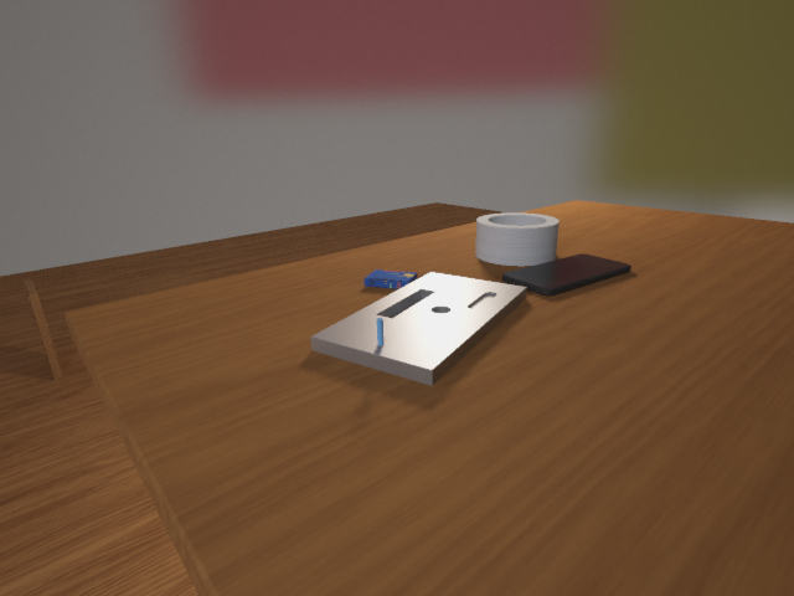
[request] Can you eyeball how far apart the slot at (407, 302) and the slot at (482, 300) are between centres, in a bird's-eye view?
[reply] 2.8 in
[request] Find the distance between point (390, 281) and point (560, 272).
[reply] 7.6 in
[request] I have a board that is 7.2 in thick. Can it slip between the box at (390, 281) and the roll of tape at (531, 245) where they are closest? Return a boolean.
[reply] False
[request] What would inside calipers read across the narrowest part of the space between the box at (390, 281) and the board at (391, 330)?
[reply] 0.3 in
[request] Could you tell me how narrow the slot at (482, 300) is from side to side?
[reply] 0.5 in
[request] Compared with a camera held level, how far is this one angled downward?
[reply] 20°
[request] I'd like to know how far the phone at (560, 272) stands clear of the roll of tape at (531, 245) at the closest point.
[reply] 0.5 in
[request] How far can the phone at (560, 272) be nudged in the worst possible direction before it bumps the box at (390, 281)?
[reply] 3.8 in
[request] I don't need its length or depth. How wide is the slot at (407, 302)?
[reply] 0.7 in
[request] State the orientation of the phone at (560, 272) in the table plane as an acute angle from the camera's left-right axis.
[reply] 33°
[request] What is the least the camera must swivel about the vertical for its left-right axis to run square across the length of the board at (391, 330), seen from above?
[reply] 33°
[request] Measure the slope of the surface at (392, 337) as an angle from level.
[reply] 0°
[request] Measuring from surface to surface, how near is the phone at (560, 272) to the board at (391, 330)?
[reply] 0.7 in
